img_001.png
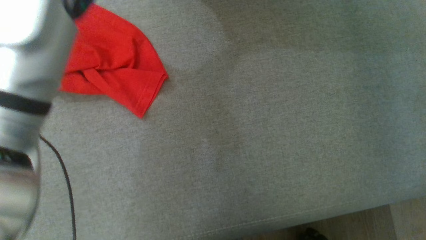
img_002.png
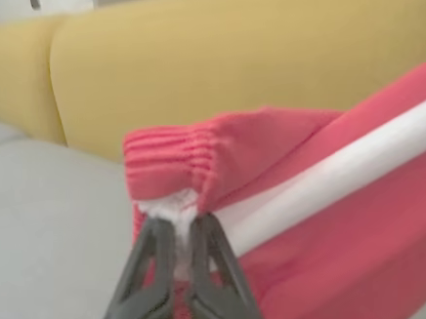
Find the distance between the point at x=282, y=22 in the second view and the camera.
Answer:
Its depth is about 717 millimetres.
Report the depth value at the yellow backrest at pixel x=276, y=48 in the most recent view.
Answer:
The camera is 723 millimetres from the yellow backrest at pixel x=276, y=48 in the most recent view.
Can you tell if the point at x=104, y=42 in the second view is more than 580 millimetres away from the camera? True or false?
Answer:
true
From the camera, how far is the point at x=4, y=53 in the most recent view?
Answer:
Looks like 1592 millimetres.
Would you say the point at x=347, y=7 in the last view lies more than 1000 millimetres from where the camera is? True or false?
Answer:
false
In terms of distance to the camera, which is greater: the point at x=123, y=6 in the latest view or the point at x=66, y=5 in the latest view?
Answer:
The point at x=66, y=5 in the latest view is the more distant one.
